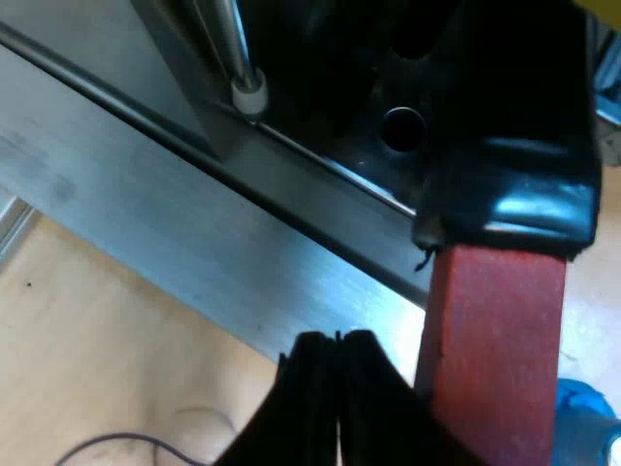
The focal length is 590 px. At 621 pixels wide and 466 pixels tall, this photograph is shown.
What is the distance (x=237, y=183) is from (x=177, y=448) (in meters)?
0.129

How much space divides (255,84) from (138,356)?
147 mm

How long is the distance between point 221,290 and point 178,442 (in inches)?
3.43

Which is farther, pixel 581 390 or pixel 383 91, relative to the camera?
pixel 581 390

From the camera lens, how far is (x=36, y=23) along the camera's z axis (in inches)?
9.58

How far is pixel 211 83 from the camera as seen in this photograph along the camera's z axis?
0.201 m

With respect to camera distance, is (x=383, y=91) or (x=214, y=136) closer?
(x=214, y=136)

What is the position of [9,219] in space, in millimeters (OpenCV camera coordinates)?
(-143, -13, 274)

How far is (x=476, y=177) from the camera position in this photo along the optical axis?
0.329 ft

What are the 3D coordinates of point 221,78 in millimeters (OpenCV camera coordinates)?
(-33, -58, 203)

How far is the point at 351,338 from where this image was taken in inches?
4.41

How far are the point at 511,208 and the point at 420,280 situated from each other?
5.72 inches

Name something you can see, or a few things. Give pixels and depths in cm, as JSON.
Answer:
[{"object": "steel rod", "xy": [233, 39], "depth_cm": 16.8}, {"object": "espresso machine", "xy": [194, 223], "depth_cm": 24.3}, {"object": "dark handle", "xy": [514, 175], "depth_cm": 9.9}]

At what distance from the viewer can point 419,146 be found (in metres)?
0.245

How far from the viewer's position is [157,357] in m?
0.283

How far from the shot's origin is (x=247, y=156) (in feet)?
0.804

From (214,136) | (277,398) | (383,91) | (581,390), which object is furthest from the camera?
(581,390)

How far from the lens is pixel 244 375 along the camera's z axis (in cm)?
28.3
